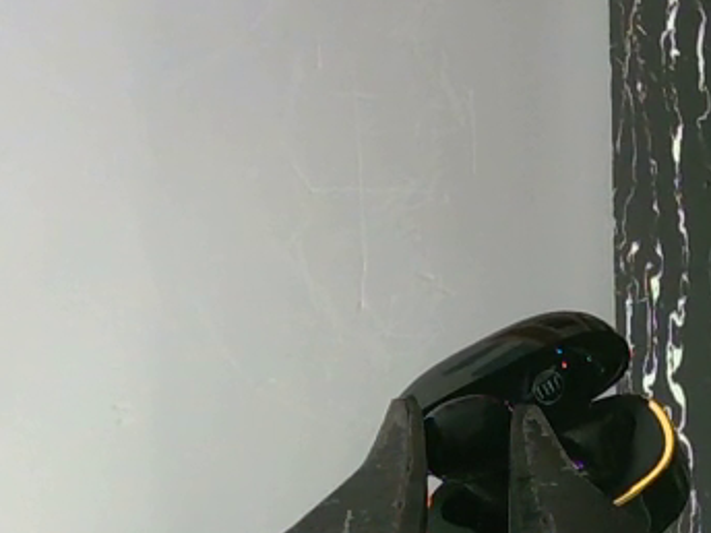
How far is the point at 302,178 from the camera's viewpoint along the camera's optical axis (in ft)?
2.29

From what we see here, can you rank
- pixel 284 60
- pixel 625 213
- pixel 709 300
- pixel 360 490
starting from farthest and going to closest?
pixel 284 60 → pixel 625 213 → pixel 709 300 → pixel 360 490

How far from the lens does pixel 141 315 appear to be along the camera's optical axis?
677mm

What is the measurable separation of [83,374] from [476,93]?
1.318ft

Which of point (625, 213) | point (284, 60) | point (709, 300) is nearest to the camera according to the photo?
point (709, 300)

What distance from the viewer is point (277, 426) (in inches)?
26.87

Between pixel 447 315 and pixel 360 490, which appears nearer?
pixel 360 490

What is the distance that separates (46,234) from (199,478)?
225 mm

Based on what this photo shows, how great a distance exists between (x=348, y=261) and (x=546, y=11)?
0.29 meters

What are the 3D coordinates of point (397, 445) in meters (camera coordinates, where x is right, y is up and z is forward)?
(0.006, -0.027, 0.120)

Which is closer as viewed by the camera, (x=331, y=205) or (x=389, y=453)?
(x=389, y=453)

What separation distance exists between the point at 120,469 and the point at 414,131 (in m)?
0.37

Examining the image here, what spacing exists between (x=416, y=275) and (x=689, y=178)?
248mm

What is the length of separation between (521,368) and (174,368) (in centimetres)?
55.5

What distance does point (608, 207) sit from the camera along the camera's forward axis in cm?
71.8

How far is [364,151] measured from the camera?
707mm

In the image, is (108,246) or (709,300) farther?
(108,246)

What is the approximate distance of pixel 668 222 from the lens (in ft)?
1.92

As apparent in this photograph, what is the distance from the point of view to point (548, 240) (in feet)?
2.36

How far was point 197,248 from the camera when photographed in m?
0.69

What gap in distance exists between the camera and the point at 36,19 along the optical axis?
2.241ft

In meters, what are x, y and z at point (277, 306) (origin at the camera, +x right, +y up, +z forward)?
(-0.062, -0.034, 0.690)

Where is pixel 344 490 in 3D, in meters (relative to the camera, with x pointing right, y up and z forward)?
(-0.001, -0.028, 0.102)
